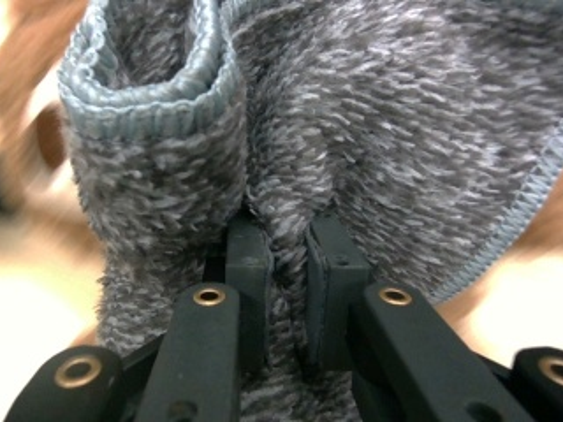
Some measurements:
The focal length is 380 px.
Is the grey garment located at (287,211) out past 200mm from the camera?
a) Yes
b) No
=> b
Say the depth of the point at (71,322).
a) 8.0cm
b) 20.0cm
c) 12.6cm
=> b
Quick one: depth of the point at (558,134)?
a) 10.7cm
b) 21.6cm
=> a
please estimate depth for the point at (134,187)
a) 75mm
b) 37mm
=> a
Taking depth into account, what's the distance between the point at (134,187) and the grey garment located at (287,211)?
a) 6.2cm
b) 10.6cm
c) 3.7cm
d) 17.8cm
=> c
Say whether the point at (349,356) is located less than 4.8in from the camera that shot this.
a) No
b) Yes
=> b
